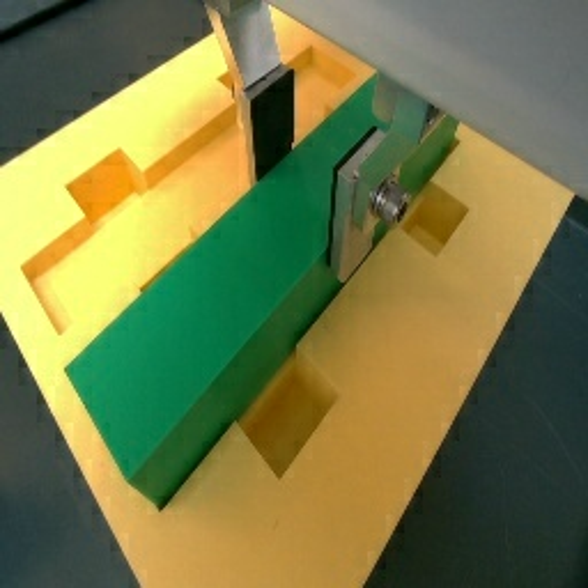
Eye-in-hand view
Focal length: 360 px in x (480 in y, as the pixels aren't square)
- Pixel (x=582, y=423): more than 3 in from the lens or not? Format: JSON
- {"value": true}
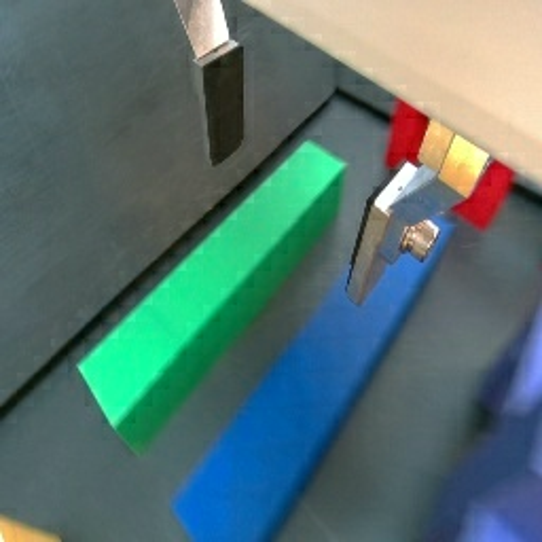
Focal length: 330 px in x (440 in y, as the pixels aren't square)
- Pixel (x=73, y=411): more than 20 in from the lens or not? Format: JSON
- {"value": false}
